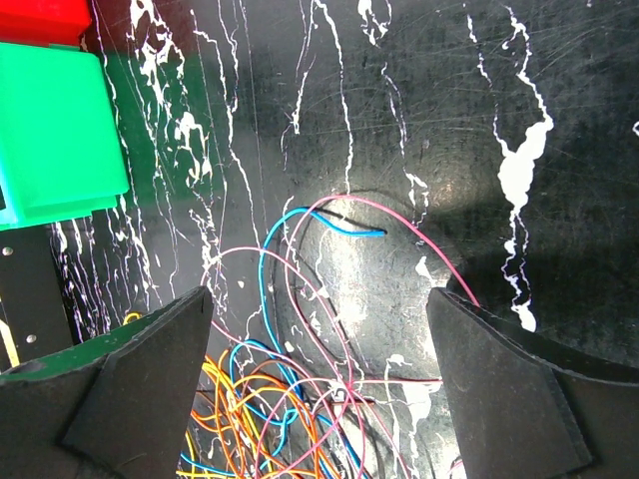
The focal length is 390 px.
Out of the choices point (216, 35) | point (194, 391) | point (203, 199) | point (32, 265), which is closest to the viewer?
point (194, 391)

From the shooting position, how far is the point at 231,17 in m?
0.194

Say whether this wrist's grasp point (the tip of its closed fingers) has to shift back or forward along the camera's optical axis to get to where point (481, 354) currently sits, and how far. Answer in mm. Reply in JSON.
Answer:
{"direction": "back", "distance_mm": 51}

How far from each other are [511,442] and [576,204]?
0.076 m

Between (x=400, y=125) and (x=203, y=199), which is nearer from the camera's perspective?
(x=400, y=125)

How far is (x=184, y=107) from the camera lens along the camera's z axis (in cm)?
23.6

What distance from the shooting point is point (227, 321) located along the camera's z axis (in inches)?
10.26

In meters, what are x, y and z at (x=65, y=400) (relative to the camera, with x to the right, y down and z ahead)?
(-0.043, 0.026, 0.064)

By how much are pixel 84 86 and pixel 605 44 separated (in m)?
0.306

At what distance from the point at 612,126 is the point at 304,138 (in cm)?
11.7

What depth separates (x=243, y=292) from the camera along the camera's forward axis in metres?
0.241

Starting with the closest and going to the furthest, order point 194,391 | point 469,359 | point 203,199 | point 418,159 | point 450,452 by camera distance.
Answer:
1. point 469,359
2. point 194,391
3. point 418,159
4. point 450,452
5. point 203,199

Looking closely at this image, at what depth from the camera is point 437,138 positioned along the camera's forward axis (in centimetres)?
14.2

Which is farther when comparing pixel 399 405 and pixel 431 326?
pixel 399 405

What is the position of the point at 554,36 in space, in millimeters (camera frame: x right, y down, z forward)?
(68, -61, 113)

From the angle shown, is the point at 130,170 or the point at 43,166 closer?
the point at 43,166

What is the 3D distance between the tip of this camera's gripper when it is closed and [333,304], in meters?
0.047

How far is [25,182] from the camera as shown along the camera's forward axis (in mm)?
245

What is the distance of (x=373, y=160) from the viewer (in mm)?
161

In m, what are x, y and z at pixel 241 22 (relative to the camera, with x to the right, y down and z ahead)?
(-0.040, -0.109, 0.190)

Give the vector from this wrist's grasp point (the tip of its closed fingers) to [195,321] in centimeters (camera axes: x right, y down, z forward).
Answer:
(-4.0, 0.6, -2.2)

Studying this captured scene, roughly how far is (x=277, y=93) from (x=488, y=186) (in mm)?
108

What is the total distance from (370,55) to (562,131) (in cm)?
7.5

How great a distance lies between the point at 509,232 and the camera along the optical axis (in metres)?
0.133

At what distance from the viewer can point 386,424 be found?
0.191 meters

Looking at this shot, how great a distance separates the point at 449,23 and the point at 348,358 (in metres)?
0.150

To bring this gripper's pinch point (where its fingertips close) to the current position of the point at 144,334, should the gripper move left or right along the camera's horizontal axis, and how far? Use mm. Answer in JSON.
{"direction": "left", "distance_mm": 42}
